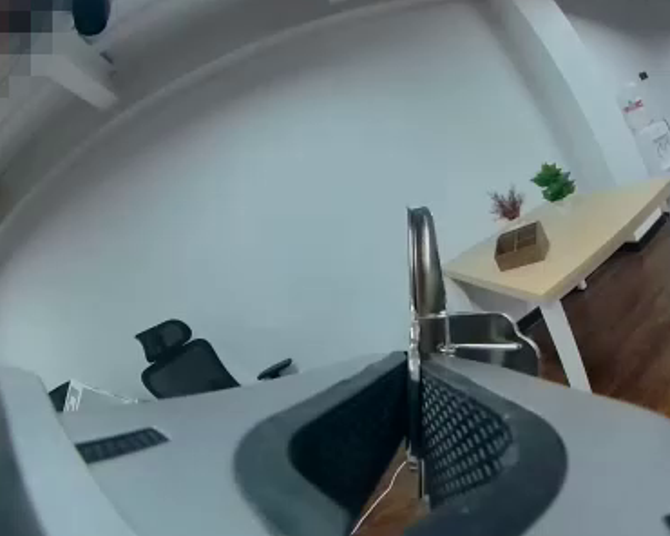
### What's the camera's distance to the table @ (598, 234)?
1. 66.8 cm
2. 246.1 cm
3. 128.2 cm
1

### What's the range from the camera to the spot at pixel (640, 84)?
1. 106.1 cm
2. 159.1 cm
1

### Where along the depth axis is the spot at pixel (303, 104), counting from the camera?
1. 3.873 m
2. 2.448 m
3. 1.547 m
3

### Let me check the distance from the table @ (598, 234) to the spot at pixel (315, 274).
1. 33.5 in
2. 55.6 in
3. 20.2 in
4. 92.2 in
2

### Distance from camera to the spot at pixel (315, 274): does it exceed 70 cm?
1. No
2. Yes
2

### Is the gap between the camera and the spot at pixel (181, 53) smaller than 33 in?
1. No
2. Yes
1

